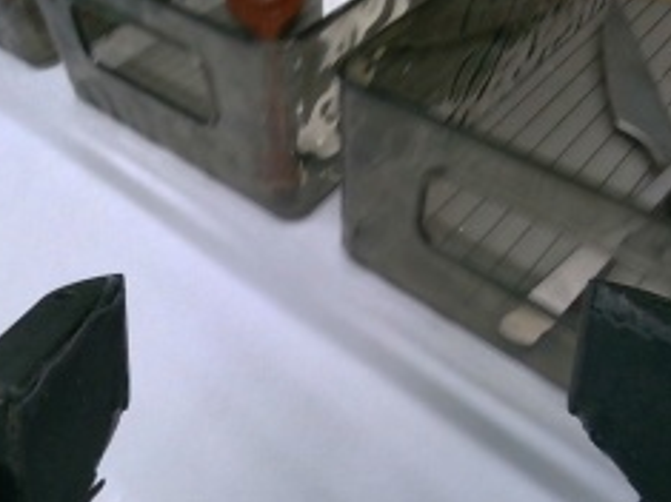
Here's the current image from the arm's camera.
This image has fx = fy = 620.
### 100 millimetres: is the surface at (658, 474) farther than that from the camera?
No

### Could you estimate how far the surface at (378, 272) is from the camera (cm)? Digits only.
21.9

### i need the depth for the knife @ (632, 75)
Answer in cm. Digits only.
28.8

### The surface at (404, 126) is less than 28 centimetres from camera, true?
Yes

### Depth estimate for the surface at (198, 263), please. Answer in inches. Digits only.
9.0

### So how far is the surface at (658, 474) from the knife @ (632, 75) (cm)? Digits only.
25.0

